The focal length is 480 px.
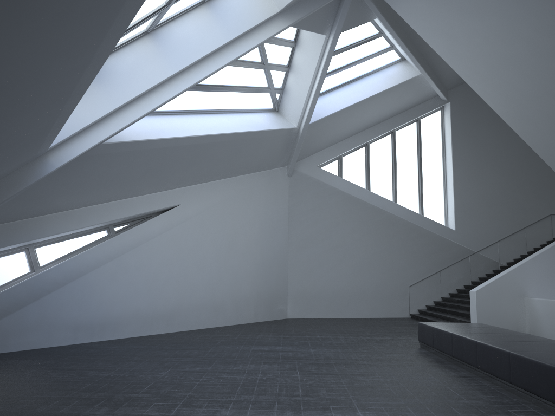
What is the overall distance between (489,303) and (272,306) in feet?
24.7

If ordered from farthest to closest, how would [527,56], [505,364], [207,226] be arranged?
[207,226] > [527,56] > [505,364]

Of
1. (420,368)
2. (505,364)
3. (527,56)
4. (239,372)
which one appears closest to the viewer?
(505,364)

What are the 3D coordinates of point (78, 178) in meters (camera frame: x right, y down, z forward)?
(-4.49, -0.67, 10.83)

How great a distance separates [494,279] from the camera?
13609mm

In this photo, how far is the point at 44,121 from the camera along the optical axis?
6.53 m

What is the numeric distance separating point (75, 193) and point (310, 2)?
756 centimetres

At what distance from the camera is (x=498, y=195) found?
859 inches

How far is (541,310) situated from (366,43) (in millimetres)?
10821

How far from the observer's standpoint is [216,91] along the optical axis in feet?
46.7

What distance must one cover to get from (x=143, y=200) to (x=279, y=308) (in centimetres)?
741

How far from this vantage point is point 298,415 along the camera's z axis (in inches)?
216

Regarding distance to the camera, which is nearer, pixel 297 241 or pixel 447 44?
pixel 447 44

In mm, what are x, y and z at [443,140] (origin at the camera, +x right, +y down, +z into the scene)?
(7624, -3122, 22059)

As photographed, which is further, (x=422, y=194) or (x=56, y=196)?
(x=422, y=194)

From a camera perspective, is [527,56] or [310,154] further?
[310,154]

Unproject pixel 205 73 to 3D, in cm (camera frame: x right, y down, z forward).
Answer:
(-167, -310, 1107)

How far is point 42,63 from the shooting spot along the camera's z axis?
413 cm

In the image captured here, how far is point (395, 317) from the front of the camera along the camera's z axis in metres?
19.7

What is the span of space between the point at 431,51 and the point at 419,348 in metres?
12.3

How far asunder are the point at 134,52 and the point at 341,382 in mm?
7738

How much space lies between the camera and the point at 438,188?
21.8 meters

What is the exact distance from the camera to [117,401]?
5.95 m
